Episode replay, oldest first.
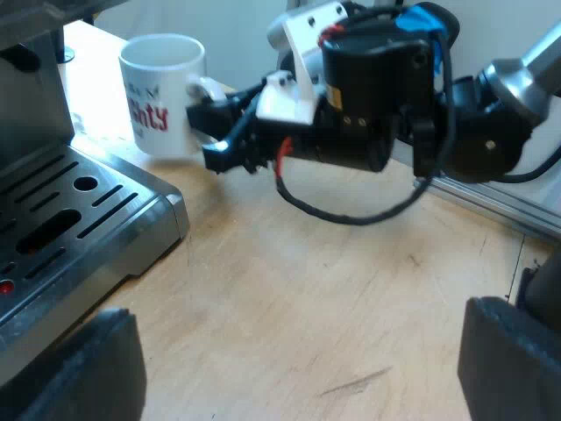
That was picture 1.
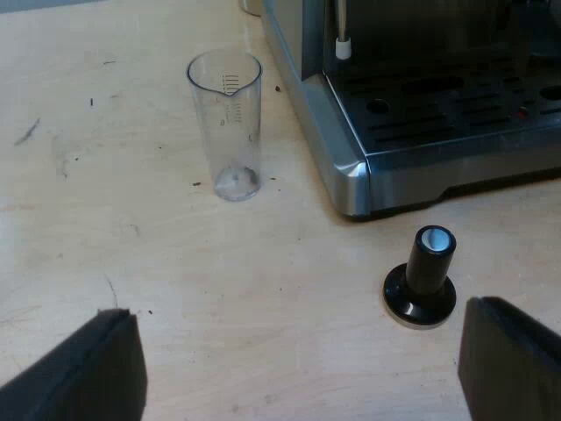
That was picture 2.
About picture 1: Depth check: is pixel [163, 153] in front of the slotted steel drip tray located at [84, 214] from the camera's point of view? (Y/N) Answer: N
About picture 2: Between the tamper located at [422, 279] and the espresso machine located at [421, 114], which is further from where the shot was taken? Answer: The espresso machine
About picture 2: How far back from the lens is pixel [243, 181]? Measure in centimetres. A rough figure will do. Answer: 43 centimeters
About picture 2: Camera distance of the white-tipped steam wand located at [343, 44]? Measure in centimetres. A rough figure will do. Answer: 43 centimeters
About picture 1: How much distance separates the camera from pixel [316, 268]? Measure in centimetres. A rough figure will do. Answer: 50 centimeters
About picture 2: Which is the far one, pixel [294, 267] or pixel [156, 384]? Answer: Pixel [294, 267]
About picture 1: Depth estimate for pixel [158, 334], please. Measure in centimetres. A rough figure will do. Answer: 42 centimeters
